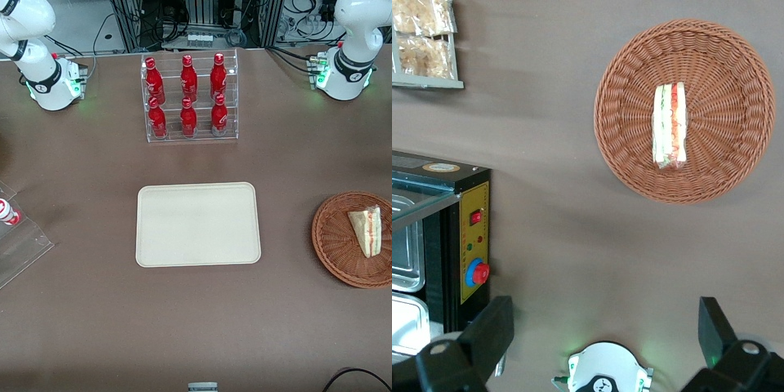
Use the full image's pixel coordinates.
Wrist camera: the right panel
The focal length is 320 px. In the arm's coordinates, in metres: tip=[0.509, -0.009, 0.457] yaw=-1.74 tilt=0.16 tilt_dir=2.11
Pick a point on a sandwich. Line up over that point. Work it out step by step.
Sandwich: at (670, 124)
Spot straight below the gripper: (652, 165)
Offset right in the picture ≈ 0.030 m
Offset up in the picture ≈ 0.076 m
Picture right, in the arm's axes = (cos(yaw), sin(yaw)) = (cos(-1.74), sin(-1.74)) = (-0.168, -0.986)
Picture up, in the arm's axes = (-sin(yaw), cos(yaw)) = (0.986, -0.168)
Move = offset right × picture right + offset up × picture up = 0.030 × (-0.168, -0.986) + 0.076 × (0.986, -0.168) = (0.070, -0.042) m
Target = tip + move = (0.509, -0.009) + (0.070, -0.042) = (0.579, -0.051) m
Length of the move = √(0.070² + (-0.042)²) = 0.082 m
Lined up before moving (within 0.02 m)? 0.082 ≥ 0.02, so no
